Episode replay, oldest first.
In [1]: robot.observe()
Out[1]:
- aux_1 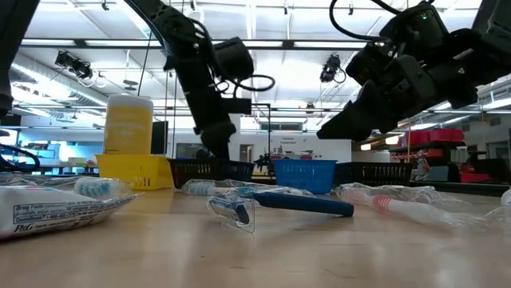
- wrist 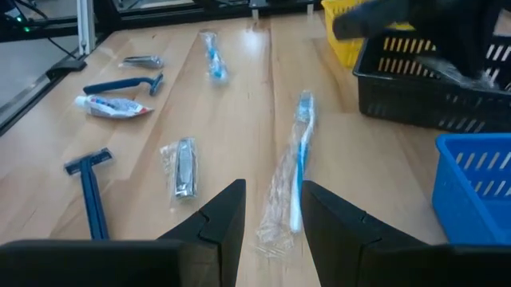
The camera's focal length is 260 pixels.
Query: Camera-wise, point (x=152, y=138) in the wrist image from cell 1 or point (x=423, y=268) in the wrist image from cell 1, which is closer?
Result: point (x=423, y=268) in the wrist image from cell 1
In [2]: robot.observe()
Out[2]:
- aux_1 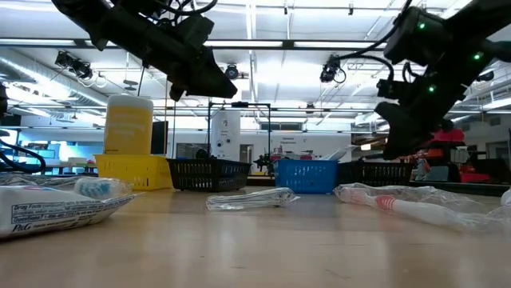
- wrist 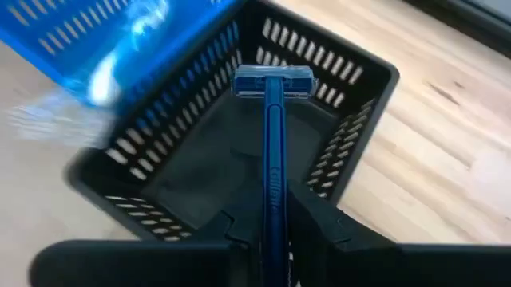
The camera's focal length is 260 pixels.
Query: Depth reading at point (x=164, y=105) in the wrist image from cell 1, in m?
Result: roughly 0.324 m
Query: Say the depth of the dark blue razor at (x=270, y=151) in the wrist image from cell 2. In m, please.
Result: roughly 0.104 m
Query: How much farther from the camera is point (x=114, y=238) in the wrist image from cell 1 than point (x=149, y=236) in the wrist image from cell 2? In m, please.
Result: 0.086 m
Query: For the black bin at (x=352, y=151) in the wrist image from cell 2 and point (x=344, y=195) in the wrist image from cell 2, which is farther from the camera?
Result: point (x=344, y=195) in the wrist image from cell 2
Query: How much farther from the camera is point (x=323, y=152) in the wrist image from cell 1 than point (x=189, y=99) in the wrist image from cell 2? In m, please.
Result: 0.071 m
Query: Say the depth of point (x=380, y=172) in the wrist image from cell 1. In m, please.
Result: roughly 0.218 m
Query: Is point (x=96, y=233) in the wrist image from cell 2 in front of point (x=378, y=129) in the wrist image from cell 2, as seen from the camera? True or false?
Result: true
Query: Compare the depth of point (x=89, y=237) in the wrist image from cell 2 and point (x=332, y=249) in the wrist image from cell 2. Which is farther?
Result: point (x=89, y=237) in the wrist image from cell 2
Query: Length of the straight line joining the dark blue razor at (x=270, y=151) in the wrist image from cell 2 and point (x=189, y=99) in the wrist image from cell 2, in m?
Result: roughly 0.087 m
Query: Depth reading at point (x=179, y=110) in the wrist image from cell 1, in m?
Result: roughly 0.311 m
